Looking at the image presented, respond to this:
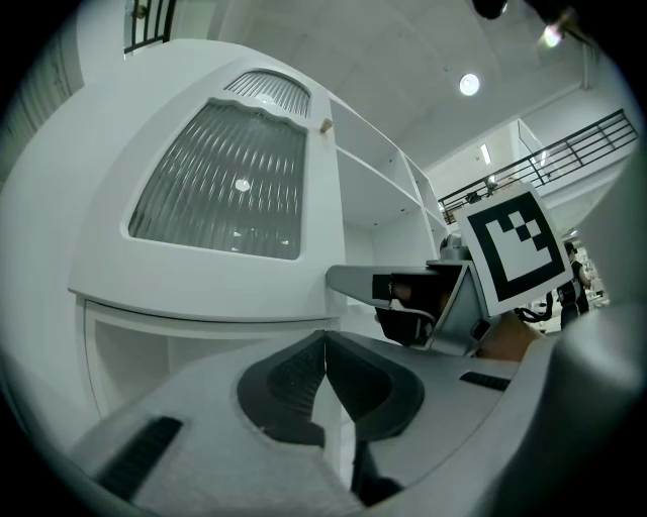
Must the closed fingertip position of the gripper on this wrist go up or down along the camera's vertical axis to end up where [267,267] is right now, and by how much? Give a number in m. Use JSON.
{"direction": "up", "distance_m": 0.043}

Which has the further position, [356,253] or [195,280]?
[356,253]

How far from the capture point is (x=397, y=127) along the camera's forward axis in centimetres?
350.7

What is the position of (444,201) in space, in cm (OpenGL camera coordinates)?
(349.8, 160.1, -363.5)

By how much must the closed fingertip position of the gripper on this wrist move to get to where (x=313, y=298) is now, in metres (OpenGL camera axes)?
(-0.019, 0.009, -0.047)

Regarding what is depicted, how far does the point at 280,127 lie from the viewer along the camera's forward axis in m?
0.20

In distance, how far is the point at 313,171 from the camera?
20.6 cm

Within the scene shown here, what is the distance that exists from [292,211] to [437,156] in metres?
5.37

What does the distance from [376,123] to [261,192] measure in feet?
17.39

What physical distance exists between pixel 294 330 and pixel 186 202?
0.17 m

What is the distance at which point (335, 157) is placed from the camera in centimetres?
24.2

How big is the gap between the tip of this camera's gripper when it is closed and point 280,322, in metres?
0.06

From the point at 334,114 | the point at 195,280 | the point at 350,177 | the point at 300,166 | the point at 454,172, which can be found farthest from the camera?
the point at 454,172

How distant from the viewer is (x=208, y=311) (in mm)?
104

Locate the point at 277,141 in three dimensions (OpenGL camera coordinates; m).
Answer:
(-0.070, 0.174, -0.195)

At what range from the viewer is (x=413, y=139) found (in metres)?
3.51

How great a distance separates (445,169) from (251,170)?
18.270 ft

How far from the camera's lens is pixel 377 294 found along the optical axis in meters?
0.12

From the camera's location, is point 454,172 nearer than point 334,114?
No

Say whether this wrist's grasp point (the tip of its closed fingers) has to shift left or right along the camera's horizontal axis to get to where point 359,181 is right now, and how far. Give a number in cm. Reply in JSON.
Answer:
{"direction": "right", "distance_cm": 8.7}

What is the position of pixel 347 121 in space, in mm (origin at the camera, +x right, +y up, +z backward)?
(88, 509, -463)

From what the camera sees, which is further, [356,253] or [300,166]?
[356,253]

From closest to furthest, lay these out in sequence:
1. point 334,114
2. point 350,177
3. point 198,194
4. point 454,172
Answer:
1. point 198,194
2. point 350,177
3. point 334,114
4. point 454,172

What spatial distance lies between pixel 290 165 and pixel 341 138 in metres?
0.50

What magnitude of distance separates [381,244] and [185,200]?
615 mm

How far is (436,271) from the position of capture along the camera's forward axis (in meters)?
0.09

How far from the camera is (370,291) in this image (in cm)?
12.0
